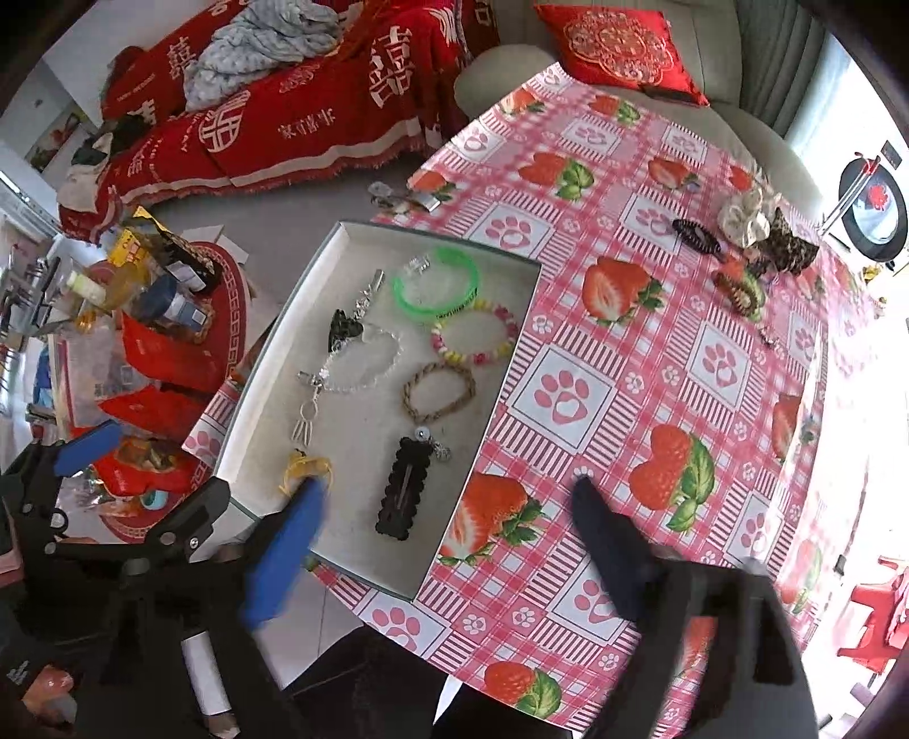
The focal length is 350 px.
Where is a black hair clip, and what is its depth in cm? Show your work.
Pixel: (412, 460)
Edges: (391, 536), (417, 440)
Size in the image = √((417 − 391)² + (536 − 440)²) = 99 px
True size ≈ 8.0 cm
Depth = focal length × true size / size in the image = 350 × 8.0 / 99 = 28.3 cm
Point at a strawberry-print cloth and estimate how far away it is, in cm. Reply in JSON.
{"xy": [636, 365], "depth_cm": 27.8}
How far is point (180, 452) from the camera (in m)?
0.505
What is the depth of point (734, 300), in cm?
26.6
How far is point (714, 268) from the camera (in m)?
0.293
